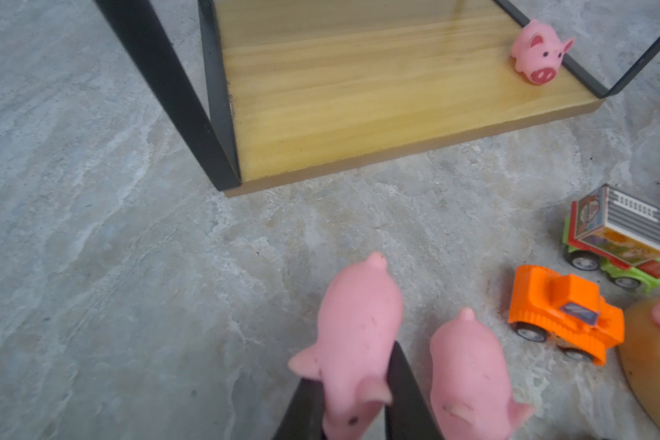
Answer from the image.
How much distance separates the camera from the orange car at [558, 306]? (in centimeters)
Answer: 12.1 centimeters
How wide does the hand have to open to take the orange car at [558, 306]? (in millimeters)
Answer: 29 millimeters
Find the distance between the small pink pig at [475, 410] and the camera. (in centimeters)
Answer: 10.1 centimeters
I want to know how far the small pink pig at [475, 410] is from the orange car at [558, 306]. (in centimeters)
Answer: 5.6 centimeters
